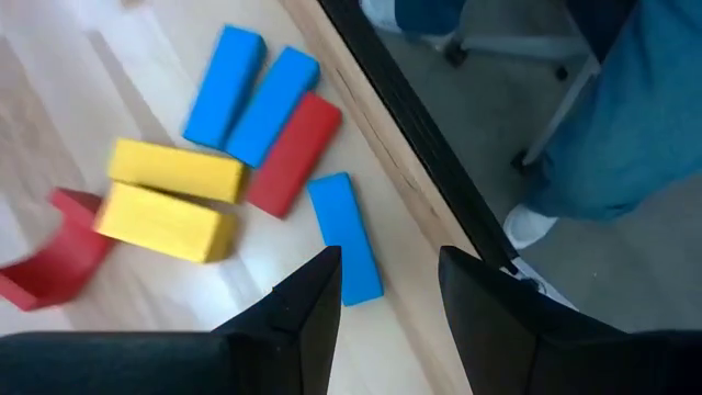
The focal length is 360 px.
- If the arm must approach the yellow block near <147, 218> from the side without crossing over the red block near <283, 173> in the image, should it come from the left or right?
- Left.
- Exchanging the blue block near <330, 190> with the yellow block near <147, 218>, does the blue block near <330, 190> travel toward the image's right or left side?
- Left.
